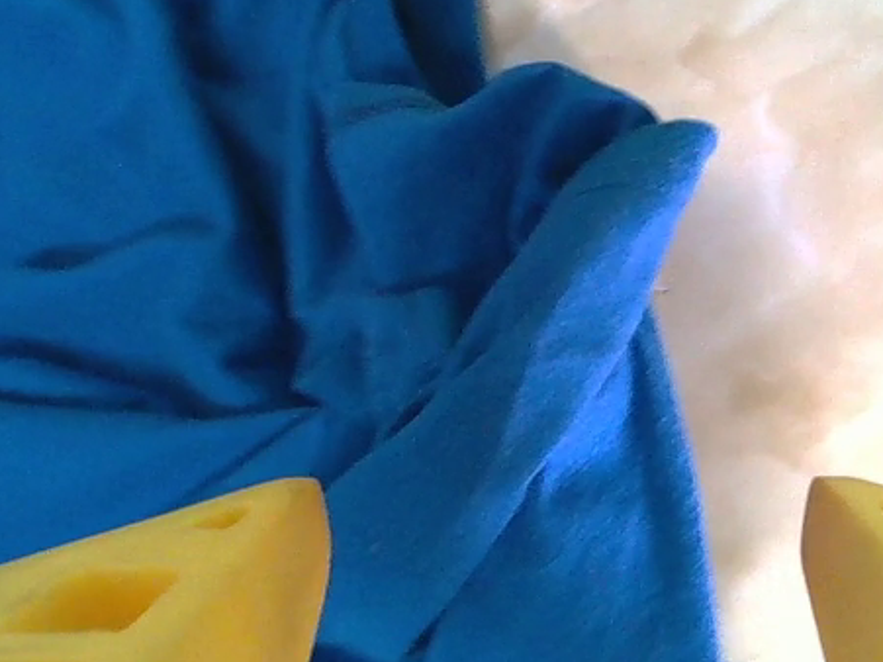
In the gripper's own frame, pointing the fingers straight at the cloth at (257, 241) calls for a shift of 8.1 cm to the left and 2.1 cm down.
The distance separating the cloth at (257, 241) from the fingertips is 14.3 cm.
